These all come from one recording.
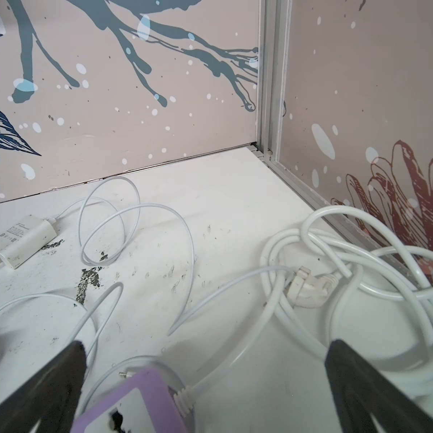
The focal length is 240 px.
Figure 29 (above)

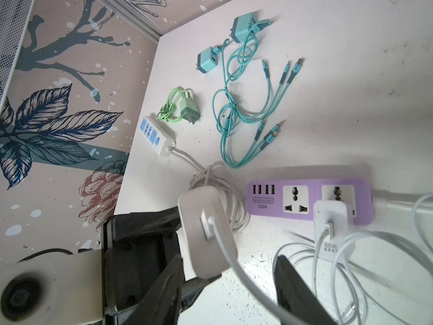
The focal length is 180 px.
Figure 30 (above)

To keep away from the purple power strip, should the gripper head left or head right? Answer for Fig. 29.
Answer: Right
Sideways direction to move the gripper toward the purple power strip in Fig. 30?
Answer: Right
